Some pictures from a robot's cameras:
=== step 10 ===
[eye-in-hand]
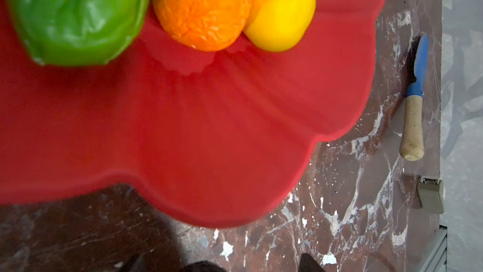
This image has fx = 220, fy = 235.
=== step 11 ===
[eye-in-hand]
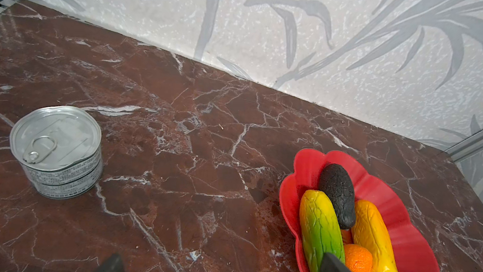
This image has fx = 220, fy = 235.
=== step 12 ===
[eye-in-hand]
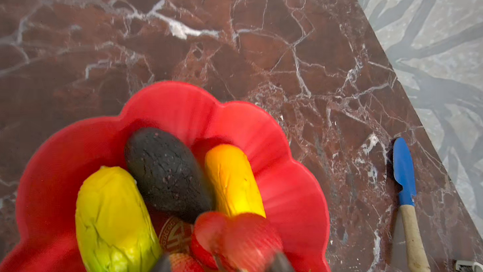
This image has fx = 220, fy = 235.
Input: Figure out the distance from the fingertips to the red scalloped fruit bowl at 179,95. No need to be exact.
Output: 14 cm away.
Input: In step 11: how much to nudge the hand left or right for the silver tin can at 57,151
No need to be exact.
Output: Looks like 16 cm to the left.
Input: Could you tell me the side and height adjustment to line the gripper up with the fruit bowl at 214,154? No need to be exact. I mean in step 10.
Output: 0 cm to the left and 4 cm up.
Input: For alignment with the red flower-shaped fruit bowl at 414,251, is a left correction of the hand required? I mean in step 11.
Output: no
